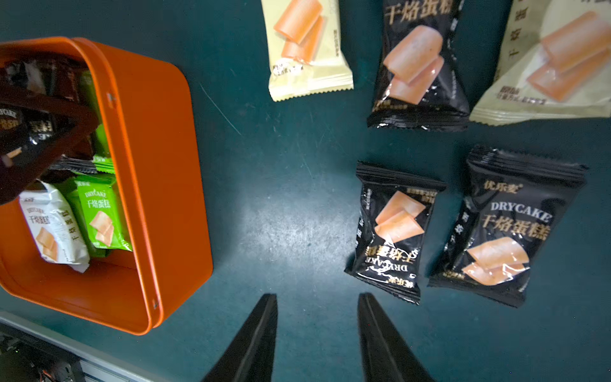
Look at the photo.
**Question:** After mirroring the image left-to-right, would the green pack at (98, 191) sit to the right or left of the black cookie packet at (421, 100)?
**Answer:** right

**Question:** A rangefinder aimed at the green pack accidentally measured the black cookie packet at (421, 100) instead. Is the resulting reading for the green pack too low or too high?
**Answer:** too low

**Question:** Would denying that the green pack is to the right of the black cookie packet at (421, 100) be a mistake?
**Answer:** no

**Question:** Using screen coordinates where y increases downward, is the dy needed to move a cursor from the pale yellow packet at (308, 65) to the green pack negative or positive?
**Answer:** positive

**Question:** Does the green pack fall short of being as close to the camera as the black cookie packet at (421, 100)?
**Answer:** yes

